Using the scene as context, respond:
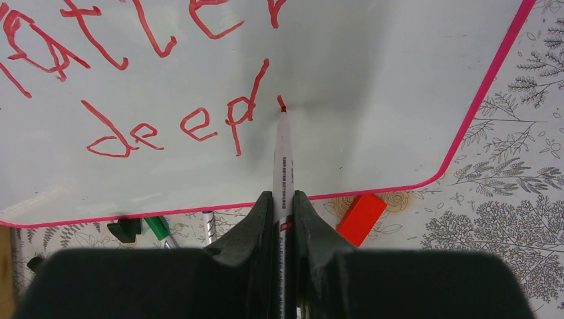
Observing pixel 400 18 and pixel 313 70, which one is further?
pixel 313 70

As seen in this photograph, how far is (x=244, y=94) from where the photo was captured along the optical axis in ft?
0.553

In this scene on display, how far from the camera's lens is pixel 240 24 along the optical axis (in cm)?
13.7

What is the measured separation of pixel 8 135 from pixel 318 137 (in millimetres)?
205

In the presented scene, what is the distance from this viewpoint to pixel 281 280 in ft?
0.331

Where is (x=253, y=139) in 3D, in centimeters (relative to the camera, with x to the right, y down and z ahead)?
(-2.1, -1.6, 20.0)

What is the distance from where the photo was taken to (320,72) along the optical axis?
16.0 centimetres

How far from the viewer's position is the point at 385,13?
13.5 centimetres

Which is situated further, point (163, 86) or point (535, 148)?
point (535, 148)

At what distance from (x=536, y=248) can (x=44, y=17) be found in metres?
0.412

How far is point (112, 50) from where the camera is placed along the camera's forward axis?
144 mm

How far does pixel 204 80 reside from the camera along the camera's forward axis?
16.1cm

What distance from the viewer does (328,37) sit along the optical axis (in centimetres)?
14.4

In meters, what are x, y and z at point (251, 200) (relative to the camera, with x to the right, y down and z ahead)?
(-0.030, 0.034, 0.264)

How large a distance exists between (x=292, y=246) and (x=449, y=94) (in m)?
0.141

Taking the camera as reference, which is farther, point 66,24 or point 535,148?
point 535,148

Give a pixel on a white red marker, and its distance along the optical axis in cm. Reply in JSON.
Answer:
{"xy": [282, 159], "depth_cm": 14.6}

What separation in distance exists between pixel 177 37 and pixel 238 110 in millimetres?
54
